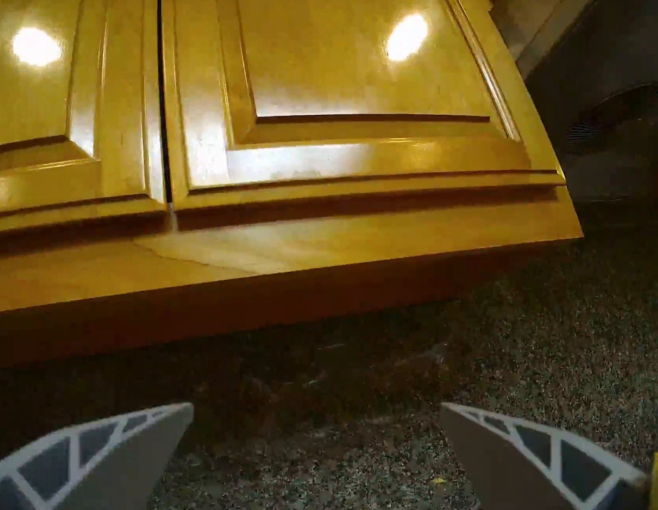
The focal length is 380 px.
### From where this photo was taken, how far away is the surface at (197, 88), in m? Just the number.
0.346

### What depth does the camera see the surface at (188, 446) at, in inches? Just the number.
19.5

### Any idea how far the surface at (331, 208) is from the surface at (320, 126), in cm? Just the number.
7.8

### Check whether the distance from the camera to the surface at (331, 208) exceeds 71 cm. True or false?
False

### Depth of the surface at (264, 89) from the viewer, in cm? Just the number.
36.1

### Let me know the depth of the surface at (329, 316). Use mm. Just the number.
592

